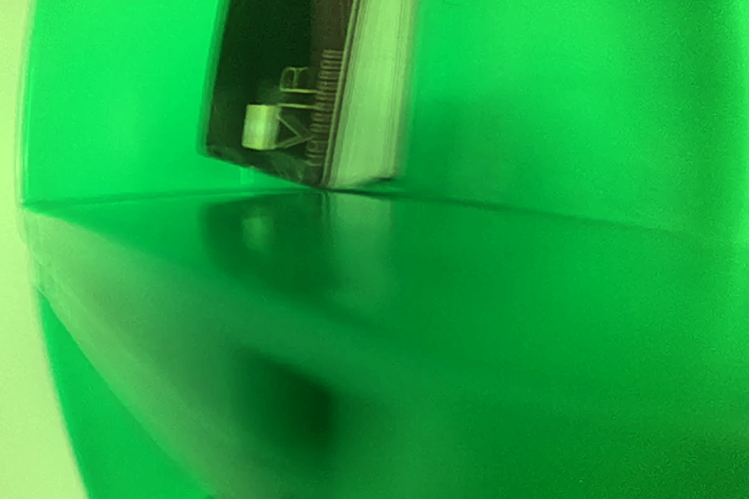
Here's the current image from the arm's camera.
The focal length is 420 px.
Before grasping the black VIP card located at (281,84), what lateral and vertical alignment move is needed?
1.3 cm to the left and 8.8 cm up to line up with the black VIP card located at (281,84).

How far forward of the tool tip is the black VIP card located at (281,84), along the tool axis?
3.6 cm or so.

